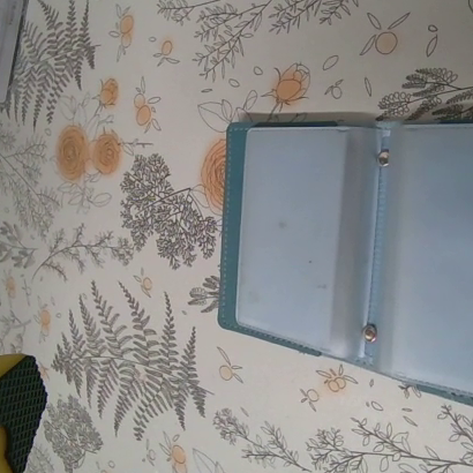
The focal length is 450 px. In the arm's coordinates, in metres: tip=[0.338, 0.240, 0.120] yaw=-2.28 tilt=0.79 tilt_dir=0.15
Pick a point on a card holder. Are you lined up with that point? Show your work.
Card holder: at (403, 247)
Spot straight below the gripper: (414, 300)
Error right in the image: about -0.004 m
Error up in the image: about 0.020 m
Image right, in the arm's axes = (cos(yaw), sin(yaw)) = (cos(-2.28), sin(-2.28)) = (-0.651, -0.759)
Image up, in the arm's axes = (-sin(yaw), cos(yaw)) = (0.759, -0.651)
Move = error right * image right + error up * image up = -0.004 * (-0.651, -0.759) + 0.020 * (0.759, -0.651) = (0.018, -0.010) m
Target = tip + move = (0.338, 0.240) + (0.018, -0.010) = (0.356, 0.230) m
Length of the move = sqrt(0.018^2 + (-0.010)^2) = 0.021 m
Lined up (within 0.02 m)? 0.021 >= 0.02, so no
